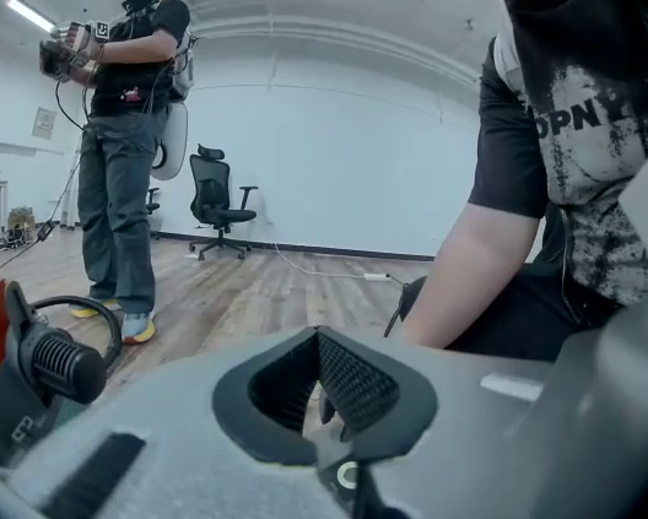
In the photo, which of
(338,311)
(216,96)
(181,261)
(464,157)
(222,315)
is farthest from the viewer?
(464,157)

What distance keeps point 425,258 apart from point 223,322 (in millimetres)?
2645

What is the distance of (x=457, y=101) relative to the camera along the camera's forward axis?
2.02 metres

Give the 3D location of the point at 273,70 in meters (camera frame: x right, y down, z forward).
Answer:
(-0.653, -2.532, 1.691)

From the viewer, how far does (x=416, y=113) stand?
2.03m

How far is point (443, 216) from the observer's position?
2.44m

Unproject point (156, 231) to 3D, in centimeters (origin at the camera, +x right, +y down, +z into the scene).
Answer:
(-242.5, -35.3, 207.5)

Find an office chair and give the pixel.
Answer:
(214, 204)

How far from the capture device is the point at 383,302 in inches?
45.73

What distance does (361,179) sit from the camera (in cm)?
219.4

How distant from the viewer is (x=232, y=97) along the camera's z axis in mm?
1733

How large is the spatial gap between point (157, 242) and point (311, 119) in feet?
8.27

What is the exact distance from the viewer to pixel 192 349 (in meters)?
0.55

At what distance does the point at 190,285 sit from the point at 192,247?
985 mm

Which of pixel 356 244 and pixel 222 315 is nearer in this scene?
pixel 222 315

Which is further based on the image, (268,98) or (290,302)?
(268,98)

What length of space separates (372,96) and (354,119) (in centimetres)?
48.8

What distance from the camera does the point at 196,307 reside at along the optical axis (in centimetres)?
81.2
